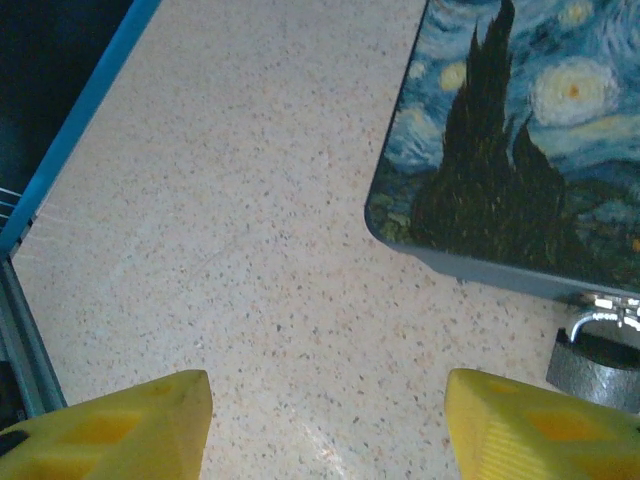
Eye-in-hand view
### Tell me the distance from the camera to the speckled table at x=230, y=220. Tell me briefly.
I'd say 29.6cm.

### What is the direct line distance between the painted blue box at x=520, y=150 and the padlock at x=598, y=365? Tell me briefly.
I get 8.3cm.

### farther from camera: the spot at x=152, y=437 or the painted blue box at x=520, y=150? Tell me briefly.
Probably the painted blue box at x=520, y=150.

